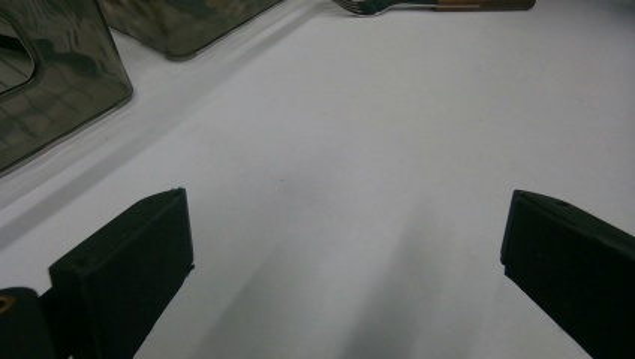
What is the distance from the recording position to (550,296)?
0.07 meters

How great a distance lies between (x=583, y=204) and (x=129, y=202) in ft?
0.71

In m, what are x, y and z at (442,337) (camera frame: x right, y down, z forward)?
(0.046, 0.058, 0.120)

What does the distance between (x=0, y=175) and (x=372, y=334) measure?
167 mm

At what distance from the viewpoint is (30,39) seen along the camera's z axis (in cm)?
12.2

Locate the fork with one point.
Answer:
[433,5]

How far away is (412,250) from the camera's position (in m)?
0.14

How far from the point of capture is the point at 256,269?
12.7 centimetres

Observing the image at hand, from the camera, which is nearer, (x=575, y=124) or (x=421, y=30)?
(x=575, y=124)

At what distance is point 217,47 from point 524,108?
20.1 centimetres

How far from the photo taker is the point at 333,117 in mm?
182

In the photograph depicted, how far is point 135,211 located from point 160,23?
0.477ft

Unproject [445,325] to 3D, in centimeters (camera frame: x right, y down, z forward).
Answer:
(4.8, 5.5, 12.2)

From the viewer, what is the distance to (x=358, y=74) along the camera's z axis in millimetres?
208

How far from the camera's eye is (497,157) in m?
0.18

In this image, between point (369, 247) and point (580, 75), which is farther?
point (580, 75)

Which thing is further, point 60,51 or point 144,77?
point 144,77

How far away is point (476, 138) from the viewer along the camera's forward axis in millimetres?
185
